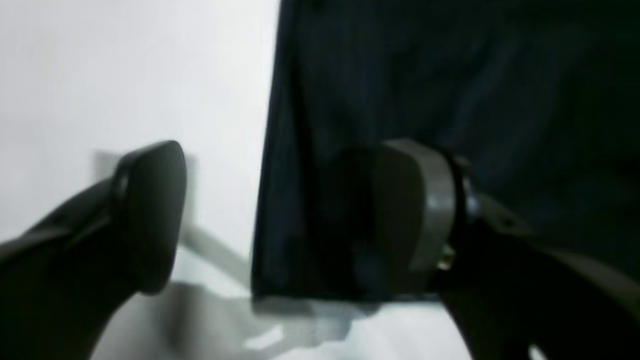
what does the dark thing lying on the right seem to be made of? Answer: some kind of fabric
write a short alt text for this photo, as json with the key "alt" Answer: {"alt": "two dark gripper fingers over the edge of a dark cloth on a white surface"}
Find the distance between the spot at pixel [449, 54] and the camera. Use cm. Digits only. Answer: 16.4
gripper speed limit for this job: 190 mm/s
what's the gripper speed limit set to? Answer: 190 mm/s
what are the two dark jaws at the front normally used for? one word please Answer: gripping
